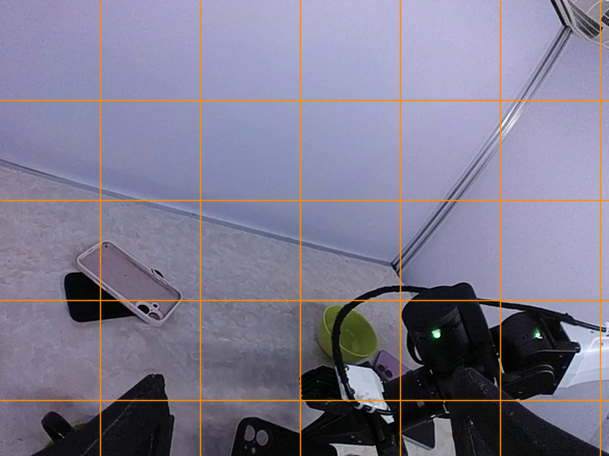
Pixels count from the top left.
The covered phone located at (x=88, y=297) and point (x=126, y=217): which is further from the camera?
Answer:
point (x=126, y=217)
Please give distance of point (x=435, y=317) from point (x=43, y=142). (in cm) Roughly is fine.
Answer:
roughly 67 cm
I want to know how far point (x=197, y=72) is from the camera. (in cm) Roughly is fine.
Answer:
roughly 51 cm
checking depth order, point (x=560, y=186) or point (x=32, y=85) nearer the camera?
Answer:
point (x=32, y=85)
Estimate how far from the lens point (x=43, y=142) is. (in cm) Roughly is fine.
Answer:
roughly 47 cm
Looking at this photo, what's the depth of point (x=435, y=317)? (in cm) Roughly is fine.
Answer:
roughly 26 cm
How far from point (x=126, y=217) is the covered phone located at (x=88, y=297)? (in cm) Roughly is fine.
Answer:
roughly 20 cm
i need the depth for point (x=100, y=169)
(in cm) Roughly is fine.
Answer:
roughly 55 cm
